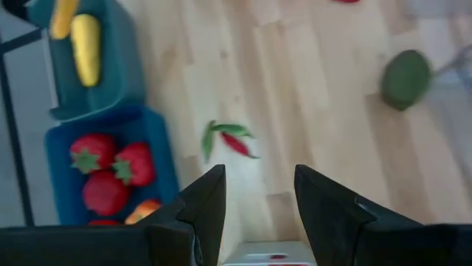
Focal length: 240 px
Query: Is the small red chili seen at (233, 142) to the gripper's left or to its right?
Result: Left, that's it.
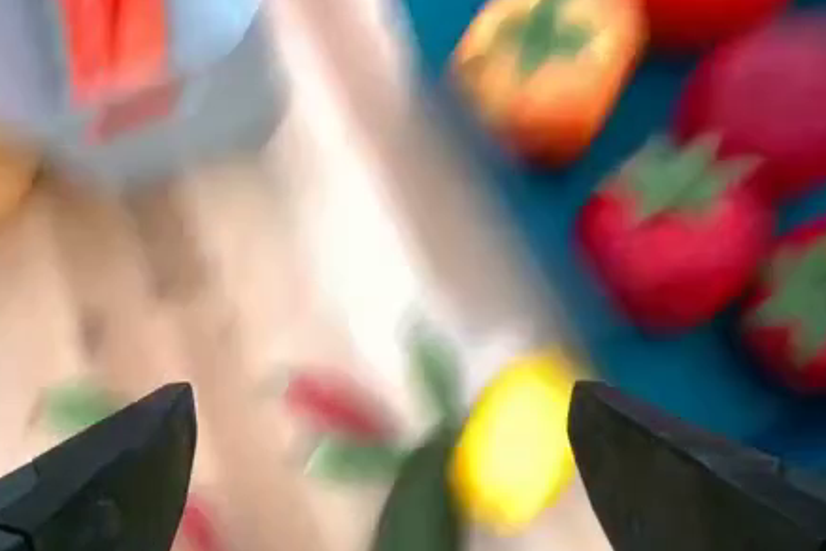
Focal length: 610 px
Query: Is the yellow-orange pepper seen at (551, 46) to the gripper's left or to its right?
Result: Right, that's it.
